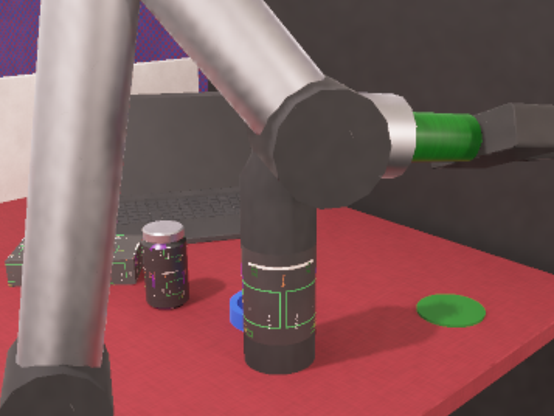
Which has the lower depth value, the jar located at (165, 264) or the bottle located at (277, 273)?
I'd say the bottle.
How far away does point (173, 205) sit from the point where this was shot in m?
Roughly 1.43 m.
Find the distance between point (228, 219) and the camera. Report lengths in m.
Somewhere near 1.36 m.
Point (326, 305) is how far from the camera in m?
1.06 m from the camera.
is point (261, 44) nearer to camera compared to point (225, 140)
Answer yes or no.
yes
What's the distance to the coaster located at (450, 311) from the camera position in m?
Close to 1.02 m.
